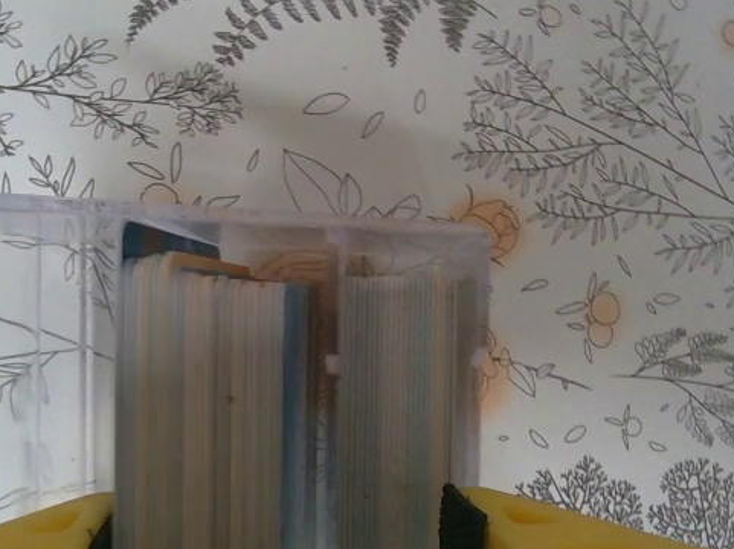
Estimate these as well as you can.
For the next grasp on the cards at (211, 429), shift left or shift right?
left

